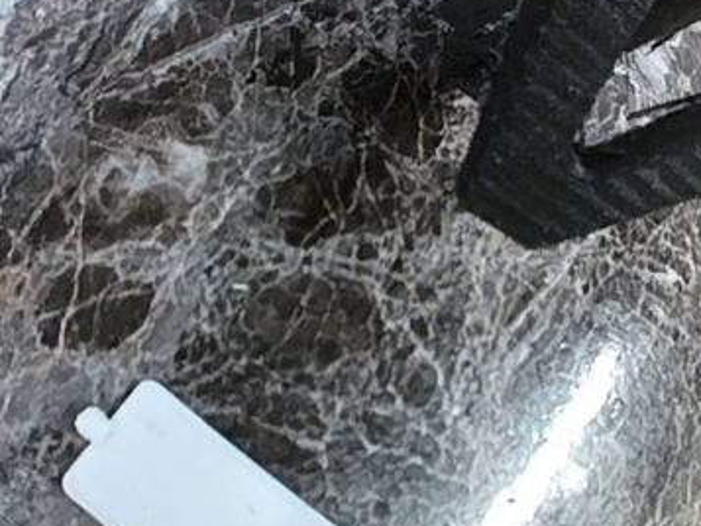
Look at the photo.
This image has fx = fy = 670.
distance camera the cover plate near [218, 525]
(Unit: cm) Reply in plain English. The camera is 10.3 centimeters from the cover plate near [218, 525].
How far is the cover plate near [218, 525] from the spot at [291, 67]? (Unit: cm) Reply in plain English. My estimate is 8.2 centimeters.
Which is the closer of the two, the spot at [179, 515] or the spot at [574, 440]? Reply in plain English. The spot at [179, 515].
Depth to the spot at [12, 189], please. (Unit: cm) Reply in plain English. It's 10.5 centimeters away.
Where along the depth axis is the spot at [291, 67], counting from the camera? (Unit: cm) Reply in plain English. Close to 12.2 centimeters.
